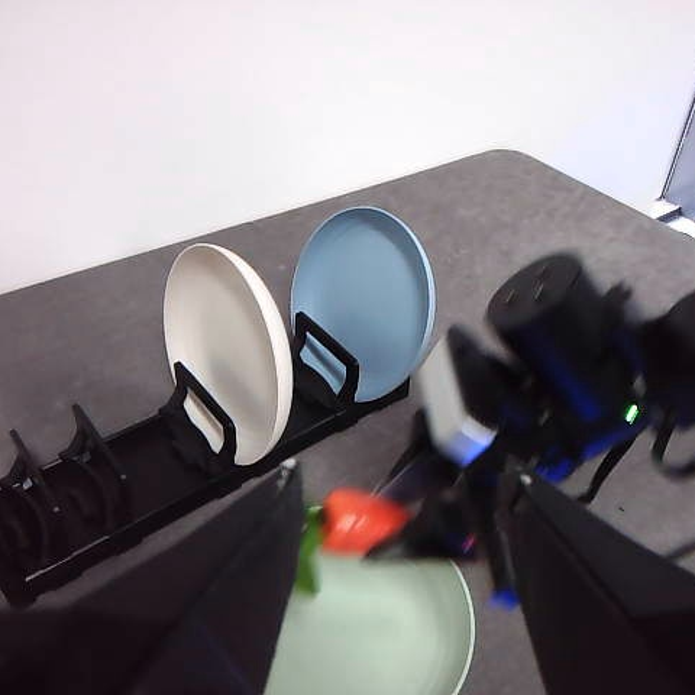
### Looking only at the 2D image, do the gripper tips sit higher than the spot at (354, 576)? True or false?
true

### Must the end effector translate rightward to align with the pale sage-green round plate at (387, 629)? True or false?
false

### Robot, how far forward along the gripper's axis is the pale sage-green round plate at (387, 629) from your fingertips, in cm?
approximately 28.9 centimeters

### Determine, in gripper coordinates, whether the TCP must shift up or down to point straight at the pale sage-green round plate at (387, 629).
down

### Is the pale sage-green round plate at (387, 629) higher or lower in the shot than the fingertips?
lower

